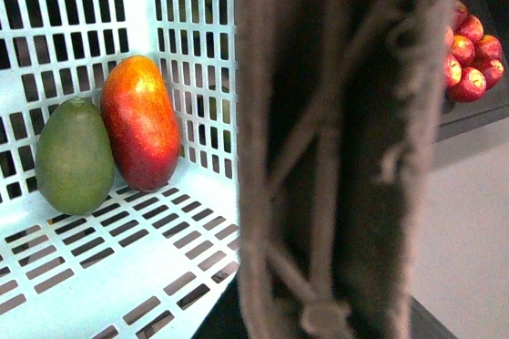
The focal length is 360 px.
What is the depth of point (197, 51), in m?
0.290
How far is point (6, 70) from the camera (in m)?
0.260
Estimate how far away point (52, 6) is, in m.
0.276
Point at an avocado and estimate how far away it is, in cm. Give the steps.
Position in the image: (74, 156)
Endpoints: (60, 104), (85, 214)
Apparent size = sqrt((85 - 60)^2 + (214 - 104)^2) = 113 px
True size: about 8.6 cm
Distance from the camera = focal length * true size / apparent size = 360 * 8.6 / 113 = 27.4 cm
